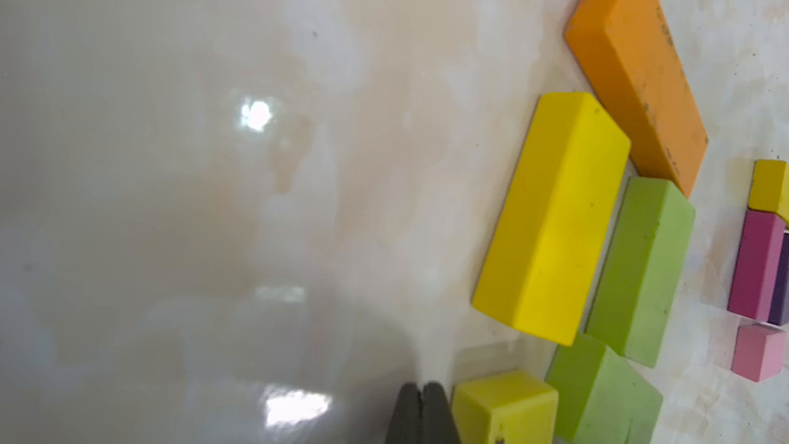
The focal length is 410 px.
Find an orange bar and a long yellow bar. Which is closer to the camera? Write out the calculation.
Orange bar: at (635, 73), depth: about 12.2 cm
Long yellow bar: at (553, 211), depth: about 10.2 cm
Compare the depths: 10.2 < 12.2
Closer: long yellow bar
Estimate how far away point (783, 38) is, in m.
0.27
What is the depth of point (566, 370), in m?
0.13
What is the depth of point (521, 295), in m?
0.10
